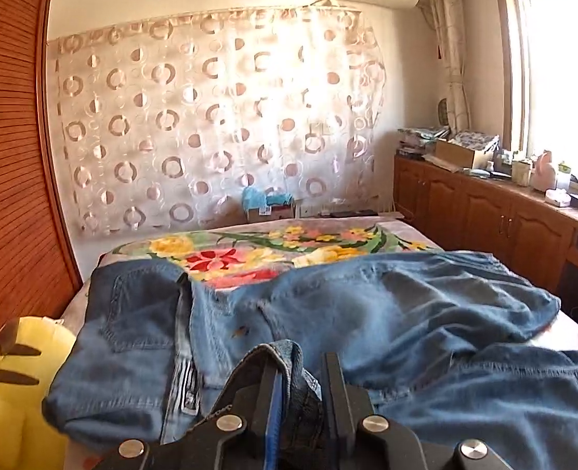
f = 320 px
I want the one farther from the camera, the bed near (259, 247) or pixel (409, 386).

Looks like the bed near (259, 247).

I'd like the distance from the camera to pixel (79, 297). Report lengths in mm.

I'd estimate 899 millimeters.

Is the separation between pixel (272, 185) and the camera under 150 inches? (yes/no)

yes

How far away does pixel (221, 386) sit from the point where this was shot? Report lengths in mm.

I'd say 259 millimeters.

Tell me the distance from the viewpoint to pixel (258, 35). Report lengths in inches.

68.8 inches, roughly.

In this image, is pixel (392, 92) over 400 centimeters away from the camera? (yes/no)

no

